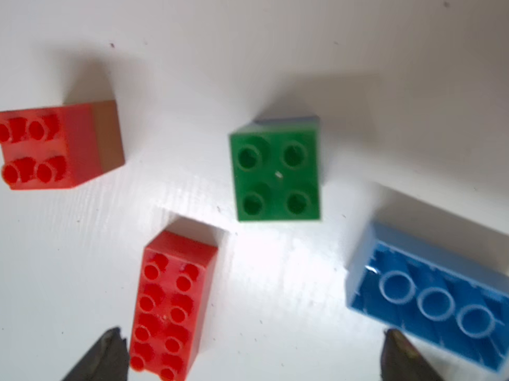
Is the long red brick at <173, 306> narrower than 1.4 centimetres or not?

nope

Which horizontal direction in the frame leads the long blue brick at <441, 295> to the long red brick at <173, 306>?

left

